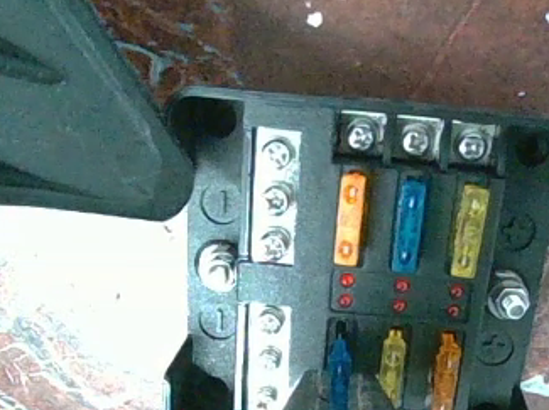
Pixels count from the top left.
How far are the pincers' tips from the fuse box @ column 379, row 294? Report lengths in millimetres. 24
